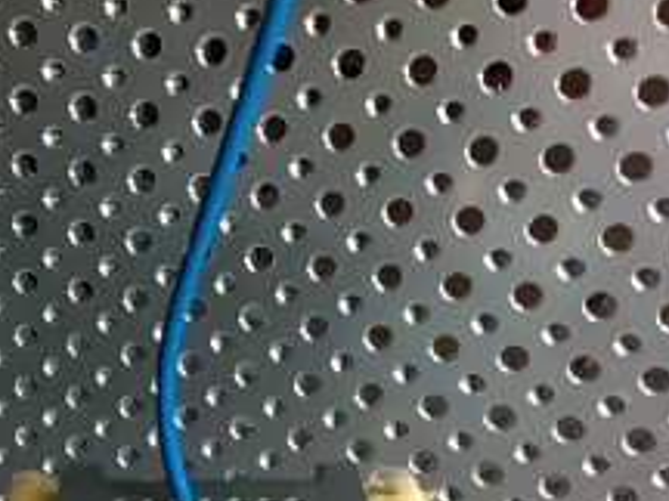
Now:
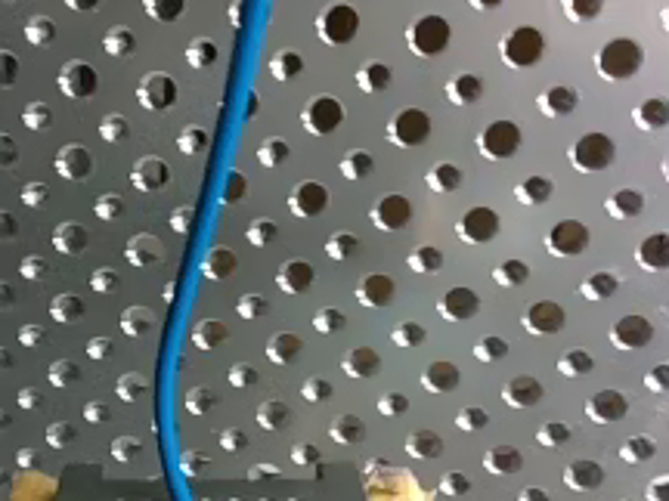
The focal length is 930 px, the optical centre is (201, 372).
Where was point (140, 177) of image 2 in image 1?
[242, 320]
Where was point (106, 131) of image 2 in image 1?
[216, 286]
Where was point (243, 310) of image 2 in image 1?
[323, 420]
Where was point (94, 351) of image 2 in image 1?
[204, 450]
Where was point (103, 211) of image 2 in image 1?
[213, 345]
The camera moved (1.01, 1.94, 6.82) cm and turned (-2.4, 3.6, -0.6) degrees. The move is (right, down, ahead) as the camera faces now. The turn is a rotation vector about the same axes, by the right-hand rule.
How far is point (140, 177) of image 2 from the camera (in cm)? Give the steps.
In image 1: (242, 320)
Lens distortion: small
With the camera's turn undone = (242, 320) rotated by (2.4, -3.6, 0.6) degrees = (184, 281)
Shift in y = 281 - 177 = 104 px
Pixels from centre = 281 - 372 = -91 px
Depth = (focal length * move down - pixels from centre * move ahead) / shift = (930 * 1.94 - (-91) * 6.82) / 104 = (1804.2 - (-620.62)) / 104 = 2424.82 / 104 = 23.3 cm
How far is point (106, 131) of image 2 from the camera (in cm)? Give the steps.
In image 1: (216, 286)
Lens distortion: small
With the camera's turn undone = (216, 286) rotated by (2.4, -3.6, 0.6) degrees = (159, 246)
Shift in y = 246 - 131 = 115 px
Pixels from centre = 246 - 372 = -126 px
Depth = (focal length * move down - pixels from centre * move ahead) / shift = (930 * 1.94 - (-126) * 6.82) / 115 = (1804.2 - (-859.32)) / 115 = 2663.52 / 115 = 23.2 cm
